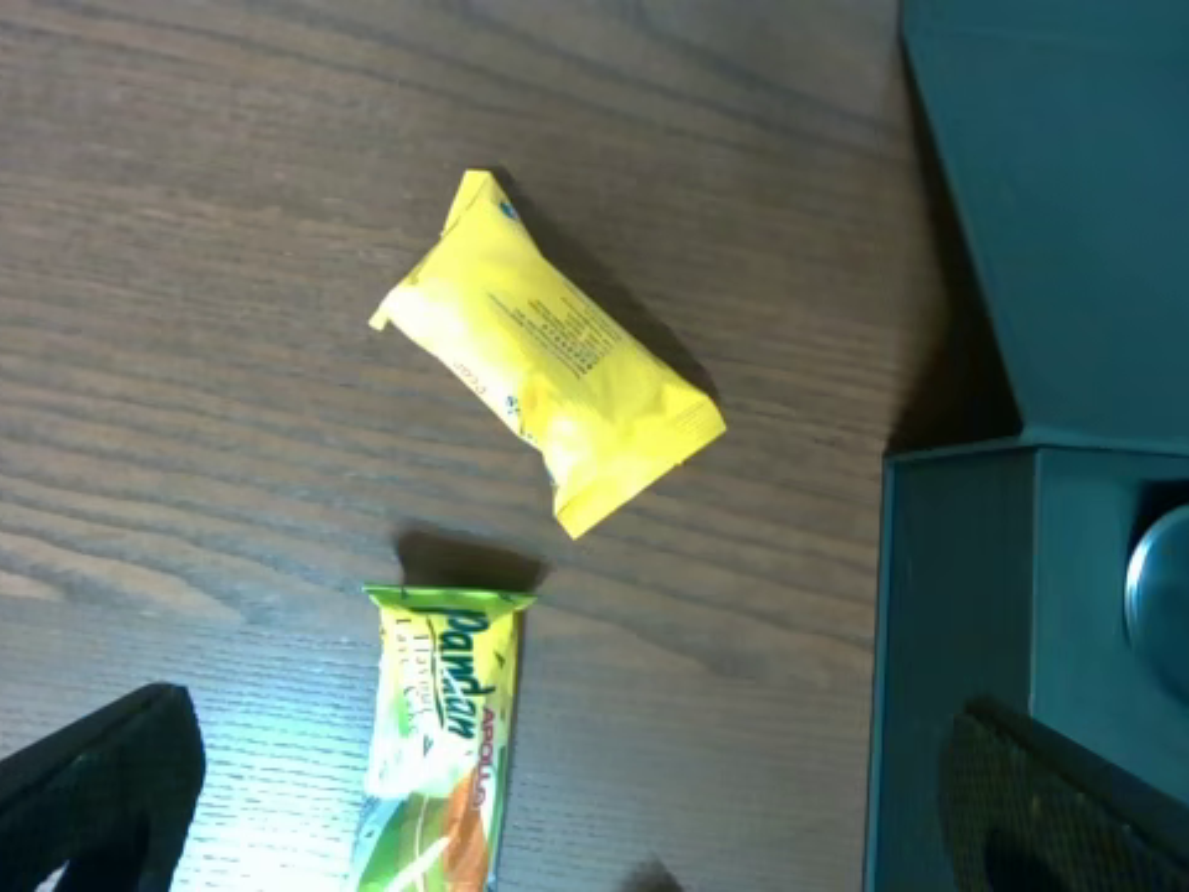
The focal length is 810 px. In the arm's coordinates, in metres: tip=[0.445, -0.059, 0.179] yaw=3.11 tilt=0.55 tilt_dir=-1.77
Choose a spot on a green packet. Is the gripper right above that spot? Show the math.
Green packet: at (449, 628)
Spot straight below the gripper: (507, 594)
Gap right in the image ≈ -0.019 m
Gap up in the image ≈ -0.011 m
Image right, in the arm's axes = (cos(yaw), sin(yaw)) = (cos(3.11), sin(3.11)) = (-1.000, 0.032)
Image up, in the arm's axes = (-sin(yaw), cos(yaw)) = (-0.032, -1.000)
Move = gap right * image right + gap up * image up = -0.019 * (-1.000, 0.032) + (-0.011) * (-0.032, -1.000) = (0.019, 0.010) m
New position = tip + move = (0.445, -0.059) + (0.019, 0.010) = (0.464, -0.049) m
Length of the move = sqrt(0.019^2 + 0.010^2) = 0.021 m
Lined up (within 0.02 m)? 0.021 >= 0.02, so no
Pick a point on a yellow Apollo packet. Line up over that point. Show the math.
Yellow Apollo packet: at (615, 419)
Spot straight below the gripper: (507, 594)
Gap right in the image ≈ 0.032 m
Gap up in the image ≈ 0.056 m
Image right, in the arm's axes = (cos(yaw), sin(yaw)) = (cos(3.11), sin(3.11)) = (-1.000, 0.032)
Image up, in the arm's axes = (-sin(yaw), cos(yaw)) = (-0.032, -1.000)
Move = gap right * image right + gap up * image up = 0.032 * (-1.000, 0.032) + 0.056 * (-0.032, -1.000) = (-0.034, -0.055) m
New position = tip + move = (0.445, -0.059) + (-0.034, -0.055) = (0.411, -0.114) m
Length of the move = sqrt((-0.034)^2 + (-0.055)^2) = 0.065 m
Lined up to begin with (within 0.02 m)? 0.065 >= 0.02, so no
